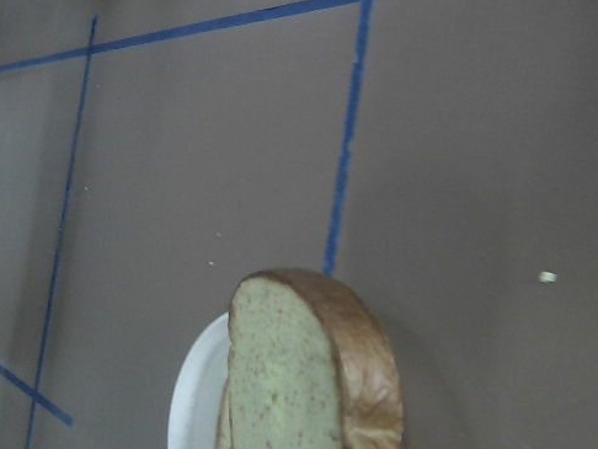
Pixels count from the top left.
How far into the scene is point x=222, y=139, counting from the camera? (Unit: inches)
18.9in

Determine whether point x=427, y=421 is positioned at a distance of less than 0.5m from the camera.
Yes

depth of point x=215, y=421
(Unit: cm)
42.3cm

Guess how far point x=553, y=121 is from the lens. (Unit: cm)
29.4cm

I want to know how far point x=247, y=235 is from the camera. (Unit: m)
0.445m

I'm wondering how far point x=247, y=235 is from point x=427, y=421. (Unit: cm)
19.5cm

